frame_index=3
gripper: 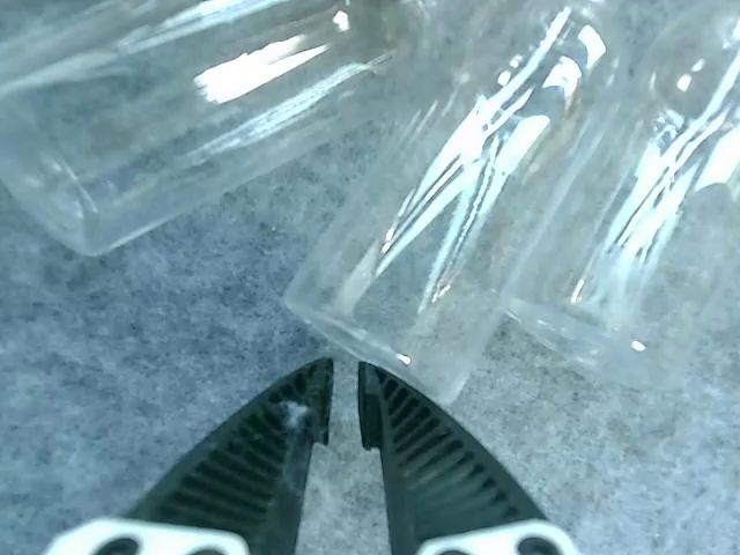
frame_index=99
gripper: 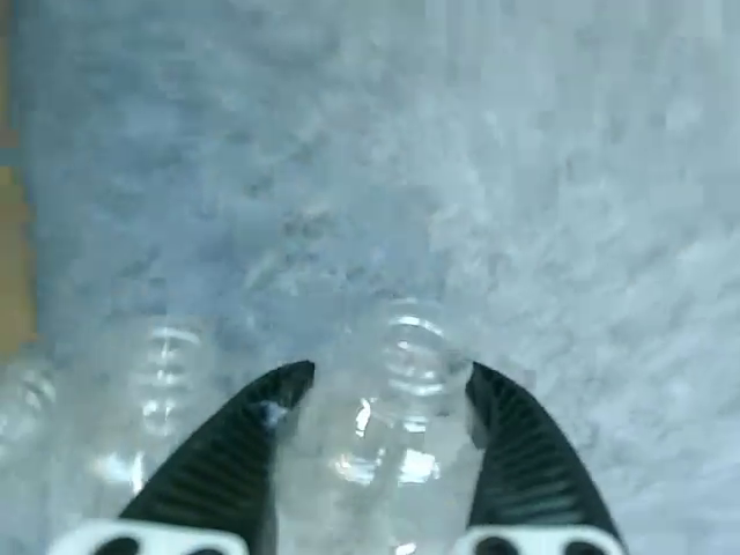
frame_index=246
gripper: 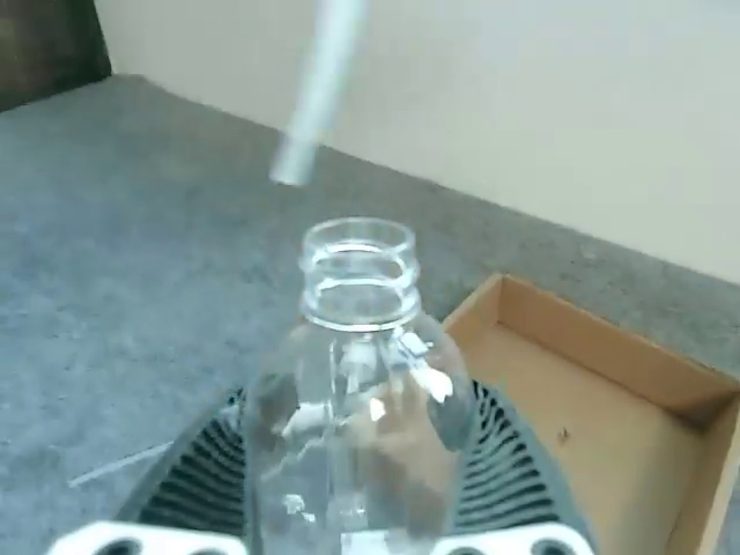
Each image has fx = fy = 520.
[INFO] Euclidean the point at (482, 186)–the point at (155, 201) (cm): 28.7
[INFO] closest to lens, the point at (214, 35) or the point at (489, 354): point at (489, 354)
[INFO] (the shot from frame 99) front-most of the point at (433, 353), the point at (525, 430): point at (525, 430)
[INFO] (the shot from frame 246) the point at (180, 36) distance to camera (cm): 56.5
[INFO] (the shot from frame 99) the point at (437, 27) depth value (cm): 10.5
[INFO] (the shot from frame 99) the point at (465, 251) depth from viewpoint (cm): 12.1
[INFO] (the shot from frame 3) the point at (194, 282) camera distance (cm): 12.6
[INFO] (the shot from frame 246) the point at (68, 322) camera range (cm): 34.0
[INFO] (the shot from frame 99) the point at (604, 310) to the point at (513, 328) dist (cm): 2.2
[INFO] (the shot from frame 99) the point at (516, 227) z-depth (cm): 11.9
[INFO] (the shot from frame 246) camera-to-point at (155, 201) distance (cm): 44.9
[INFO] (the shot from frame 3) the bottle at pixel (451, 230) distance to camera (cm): 13.6
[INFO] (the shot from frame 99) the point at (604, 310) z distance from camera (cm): 12.7
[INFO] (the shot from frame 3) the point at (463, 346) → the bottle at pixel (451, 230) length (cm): 3.0
